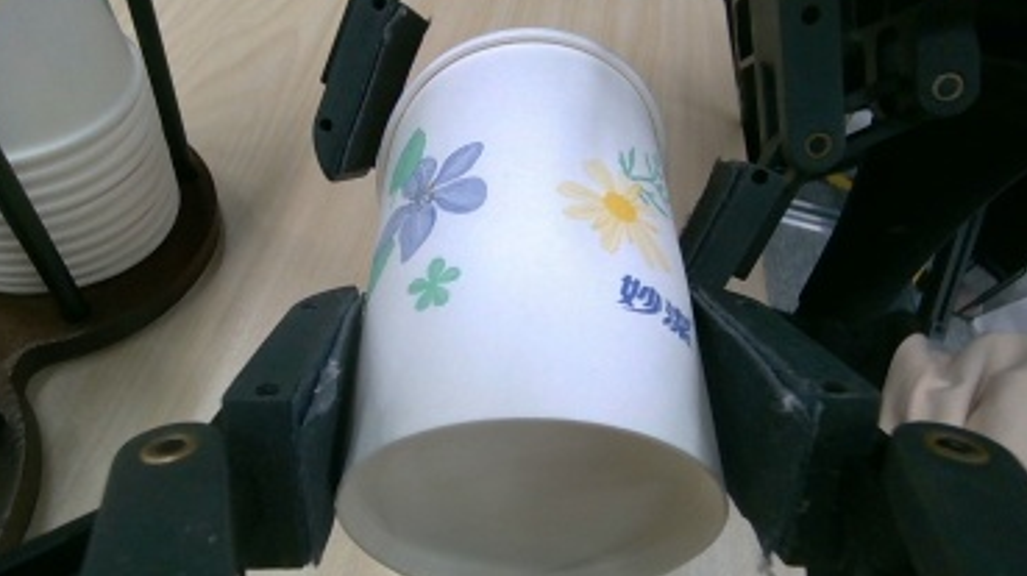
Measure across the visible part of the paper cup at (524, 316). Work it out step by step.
Physical size ≈ 4.5 cm
Opposite edges: (363, 344), (686, 289)
Apparent size = sqrt((686 - 363)^2 + (344 - 289)^2) = 328 px
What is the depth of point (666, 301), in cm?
7.8
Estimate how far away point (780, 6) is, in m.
0.11
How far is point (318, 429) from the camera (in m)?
0.07
